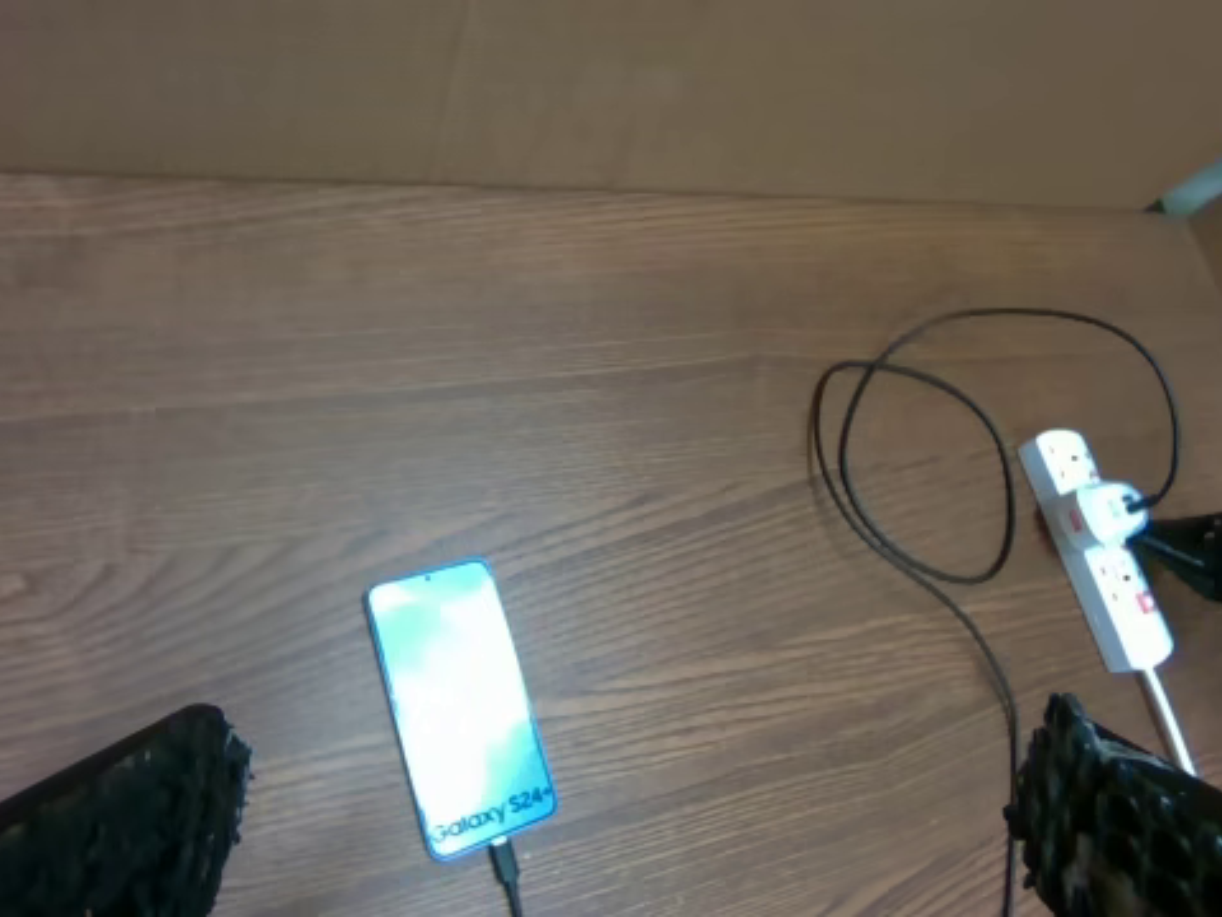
To set a sponge in the same half of the image as the socket, should the robot put it in the left or right half?
=> Right
Rotate this image 180 degrees: would the socket then appear higher than the phone?
=> No
Dragging the socket to the right in the image: away from the centre or toward the centre?
=> Away from the centre
If both were the same real size, which would look bigger in the photo: the socket or the phone?
=> The phone
Using a depth slice that isolates whichever of the phone and the socket is nearer, would the slice contain the socket?
=> No
If this picture were rotated 90 degrees counterclockwise, which of the phone or the socket would be further left?
=> The socket
